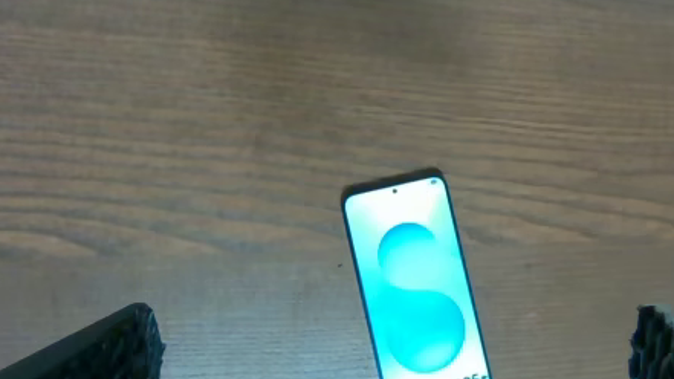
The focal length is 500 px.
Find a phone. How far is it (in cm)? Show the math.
Location: (399, 219)
Opposite edges: (365, 307), (469, 283)
Size in pixels = sqrt((469 - 365)**2 + (307 - 283)**2) = 107 px
Physical size ~ 7.3 cm
Depth = focal length * physical size / size in pixels = 500 * 7.3 / 107 = 34.1 cm
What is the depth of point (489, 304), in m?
0.356
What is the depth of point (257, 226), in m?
0.325
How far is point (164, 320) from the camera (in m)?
0.306
